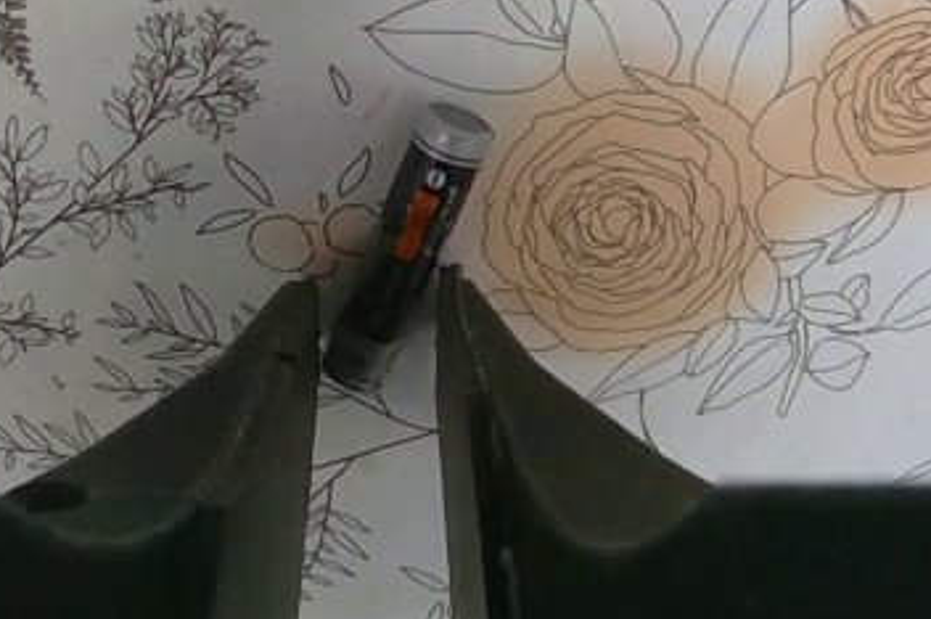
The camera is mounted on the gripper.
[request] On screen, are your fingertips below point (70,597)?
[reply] No.
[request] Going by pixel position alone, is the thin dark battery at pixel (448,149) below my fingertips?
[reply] No.
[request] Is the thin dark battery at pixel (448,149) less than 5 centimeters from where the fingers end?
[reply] Yes.
